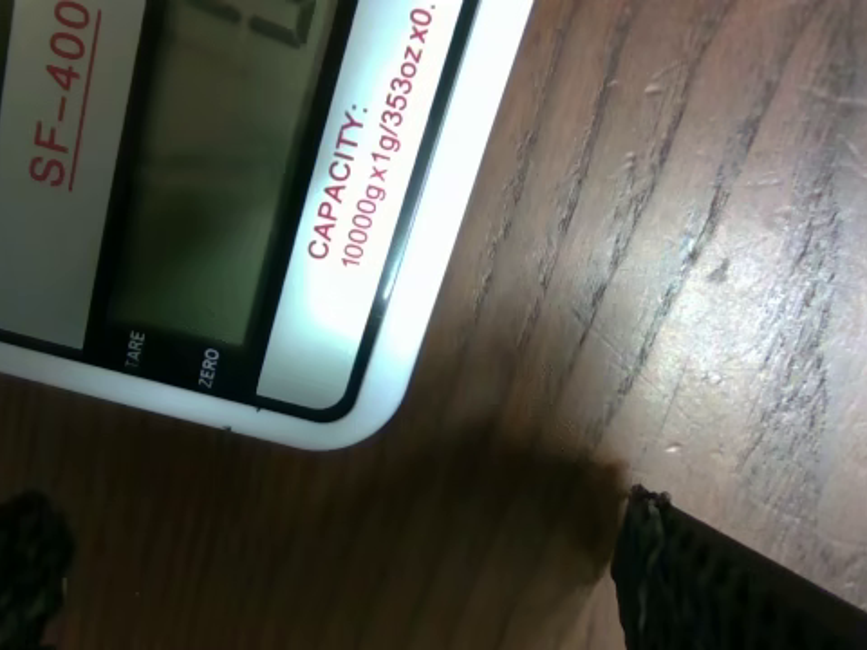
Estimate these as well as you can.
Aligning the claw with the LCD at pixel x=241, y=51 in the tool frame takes 1.2 centimeters to the left and 7.1 centimeters up.
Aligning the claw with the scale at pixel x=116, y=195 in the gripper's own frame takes 2.9 centimeters to the left and 5.4 centimeters up.
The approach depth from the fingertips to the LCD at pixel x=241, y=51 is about 1.0 centimeters.
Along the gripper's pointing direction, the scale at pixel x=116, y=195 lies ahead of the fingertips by 0.6 centimeters.
